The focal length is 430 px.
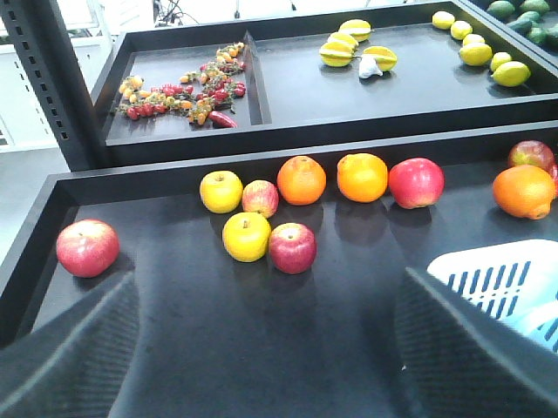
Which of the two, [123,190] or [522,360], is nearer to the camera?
[522,360]

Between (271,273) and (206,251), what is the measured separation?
12.3 cm

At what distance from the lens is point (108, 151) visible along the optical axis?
2.896 feet

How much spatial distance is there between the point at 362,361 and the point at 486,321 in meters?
0.506

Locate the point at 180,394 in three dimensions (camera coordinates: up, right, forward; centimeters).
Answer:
(-25.5, -11.4, 54.8)

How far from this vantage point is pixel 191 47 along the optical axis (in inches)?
56.52

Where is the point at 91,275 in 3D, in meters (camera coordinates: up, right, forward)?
(-0.131, -0.281, 0.683)

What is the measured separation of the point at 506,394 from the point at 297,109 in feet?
3.475

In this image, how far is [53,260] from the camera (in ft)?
2.401

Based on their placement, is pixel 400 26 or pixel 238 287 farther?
pixel 400 26

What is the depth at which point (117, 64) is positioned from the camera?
1249mm

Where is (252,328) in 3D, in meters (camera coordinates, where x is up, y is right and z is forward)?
(-0.194, -0.026, 0.615)

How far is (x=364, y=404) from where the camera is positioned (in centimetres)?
52.9

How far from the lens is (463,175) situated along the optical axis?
854mm

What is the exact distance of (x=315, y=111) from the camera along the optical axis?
3.550ft

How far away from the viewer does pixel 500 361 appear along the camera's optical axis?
0.075 meters

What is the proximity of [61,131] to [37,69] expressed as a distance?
0.117 meters

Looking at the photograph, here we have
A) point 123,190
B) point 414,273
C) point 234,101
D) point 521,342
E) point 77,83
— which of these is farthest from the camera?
point 234,101

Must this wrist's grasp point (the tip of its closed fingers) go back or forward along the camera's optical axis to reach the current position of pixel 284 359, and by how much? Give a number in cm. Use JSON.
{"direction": "forward", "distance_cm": 45.7}

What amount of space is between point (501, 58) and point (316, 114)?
514 millimetres

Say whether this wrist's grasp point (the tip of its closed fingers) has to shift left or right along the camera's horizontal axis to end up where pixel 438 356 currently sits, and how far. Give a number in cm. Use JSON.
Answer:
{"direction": "right", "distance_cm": 3.6}

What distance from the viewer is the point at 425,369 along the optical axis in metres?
0.100

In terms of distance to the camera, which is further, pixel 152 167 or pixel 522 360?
pixel 152 167

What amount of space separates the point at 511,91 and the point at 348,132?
48.0 centimetres

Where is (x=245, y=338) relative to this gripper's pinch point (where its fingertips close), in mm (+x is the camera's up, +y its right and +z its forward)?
(-174, -35, 483)

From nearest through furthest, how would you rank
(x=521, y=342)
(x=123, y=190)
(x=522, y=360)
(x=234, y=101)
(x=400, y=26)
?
(x=522, y=360)
(x=521, y=342)
(x=123, y=190)
(x=234, y=101)
(x=400, y=26)

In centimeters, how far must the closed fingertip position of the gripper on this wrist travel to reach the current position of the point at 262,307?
53.9
